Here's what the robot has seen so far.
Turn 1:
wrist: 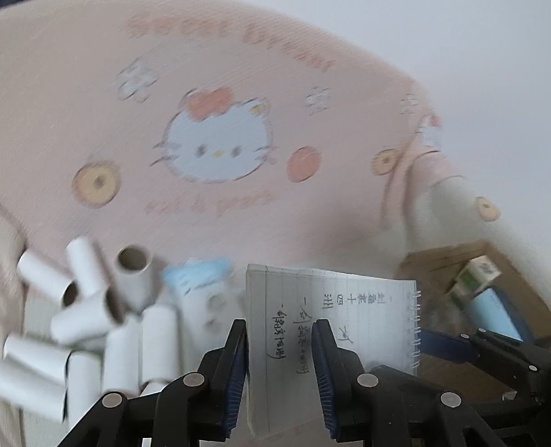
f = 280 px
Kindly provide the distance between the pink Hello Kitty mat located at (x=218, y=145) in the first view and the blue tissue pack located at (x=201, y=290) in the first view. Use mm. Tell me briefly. Best guess: 220 millimeters.
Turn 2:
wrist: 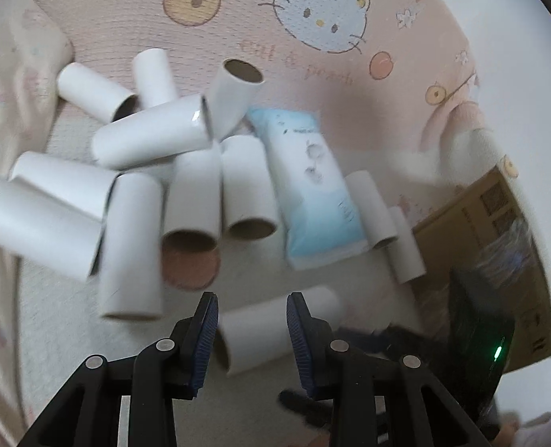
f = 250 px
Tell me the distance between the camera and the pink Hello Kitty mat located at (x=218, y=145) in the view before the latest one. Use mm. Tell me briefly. 416 millimeters.
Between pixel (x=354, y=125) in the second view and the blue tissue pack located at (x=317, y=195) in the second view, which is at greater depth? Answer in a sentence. Pixel (x=354, y=125) in the second view is the farther one.
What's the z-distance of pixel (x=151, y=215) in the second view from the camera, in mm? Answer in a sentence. It's roughly 152 millimeters from the lens.
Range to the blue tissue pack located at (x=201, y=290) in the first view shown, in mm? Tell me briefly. 337 millimeters from the camera.
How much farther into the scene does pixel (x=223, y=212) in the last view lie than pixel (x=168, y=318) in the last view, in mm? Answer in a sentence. That's about 41 millimeters.
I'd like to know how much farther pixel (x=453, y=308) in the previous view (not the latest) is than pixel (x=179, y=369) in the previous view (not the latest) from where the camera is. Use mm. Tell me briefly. Around 126 millimeters, I think.
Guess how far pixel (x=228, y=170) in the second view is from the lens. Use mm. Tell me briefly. Depth: 211 millimeters.
